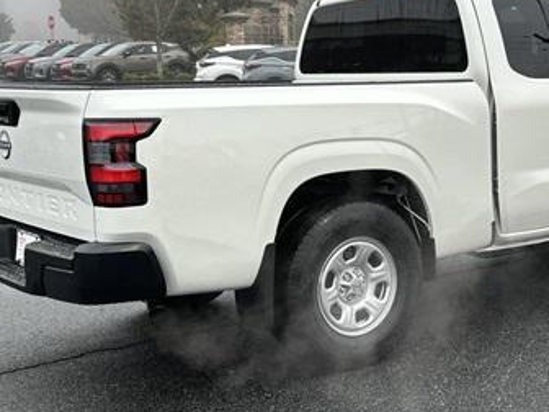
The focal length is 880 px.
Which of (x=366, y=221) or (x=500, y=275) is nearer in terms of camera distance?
(x=366, y=221)

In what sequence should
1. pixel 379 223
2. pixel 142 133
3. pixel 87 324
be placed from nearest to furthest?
pixel 142 133 < pixel 379 223 < pixel 87 324

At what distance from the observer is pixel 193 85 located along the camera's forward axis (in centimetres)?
369

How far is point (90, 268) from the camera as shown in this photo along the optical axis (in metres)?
3.43

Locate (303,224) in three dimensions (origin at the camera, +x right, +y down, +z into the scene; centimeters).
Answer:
(13, 8, 393)

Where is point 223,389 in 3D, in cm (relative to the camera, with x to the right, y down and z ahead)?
(-22, 81, 396)

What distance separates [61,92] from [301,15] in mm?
48630

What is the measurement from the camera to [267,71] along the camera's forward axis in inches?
963

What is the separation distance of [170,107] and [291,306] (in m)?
1.03

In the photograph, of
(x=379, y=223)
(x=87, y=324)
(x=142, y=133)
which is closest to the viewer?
(x=142, y=133)

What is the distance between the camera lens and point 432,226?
13.7 ft

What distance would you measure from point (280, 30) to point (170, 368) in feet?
113

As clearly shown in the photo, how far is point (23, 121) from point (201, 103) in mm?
888

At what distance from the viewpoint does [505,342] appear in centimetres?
437

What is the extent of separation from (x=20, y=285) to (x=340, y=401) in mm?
1438

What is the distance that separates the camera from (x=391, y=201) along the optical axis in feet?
13.9

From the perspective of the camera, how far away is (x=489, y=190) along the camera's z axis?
4295 millimetres

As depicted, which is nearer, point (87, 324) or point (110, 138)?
point (110, 138)

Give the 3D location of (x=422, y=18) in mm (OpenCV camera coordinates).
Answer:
(800, -1015, 4707)

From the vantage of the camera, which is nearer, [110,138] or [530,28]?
[110,138]

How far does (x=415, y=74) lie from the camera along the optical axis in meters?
4.67

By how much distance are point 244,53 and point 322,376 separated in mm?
25520

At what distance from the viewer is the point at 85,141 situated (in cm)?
346
